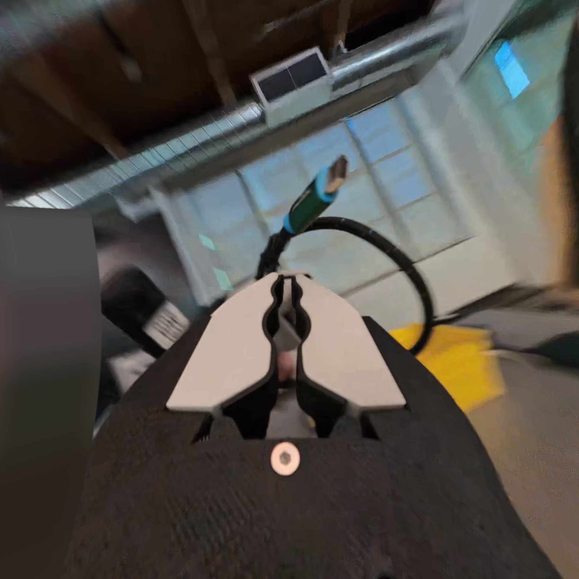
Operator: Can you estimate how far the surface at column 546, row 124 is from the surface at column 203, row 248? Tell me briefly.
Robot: Around 4.57 m.
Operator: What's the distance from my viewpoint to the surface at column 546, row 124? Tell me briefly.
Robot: Maybe 3.05 m.
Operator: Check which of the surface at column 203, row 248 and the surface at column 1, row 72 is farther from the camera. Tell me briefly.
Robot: The surface at column 203, row 248 is deeper.
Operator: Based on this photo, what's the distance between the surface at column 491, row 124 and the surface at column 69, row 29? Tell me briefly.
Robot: Around 3.97 m.
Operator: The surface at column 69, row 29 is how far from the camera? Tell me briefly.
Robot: That's 1.74 m.
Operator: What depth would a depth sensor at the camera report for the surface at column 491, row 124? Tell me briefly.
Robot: It's roughly 2.73 m from the lens.
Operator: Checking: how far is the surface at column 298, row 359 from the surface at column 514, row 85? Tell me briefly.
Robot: I get 4.88 m.
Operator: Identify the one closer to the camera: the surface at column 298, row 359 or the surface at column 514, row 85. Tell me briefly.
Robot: The surface at column 298, row 359 is the nearer one.
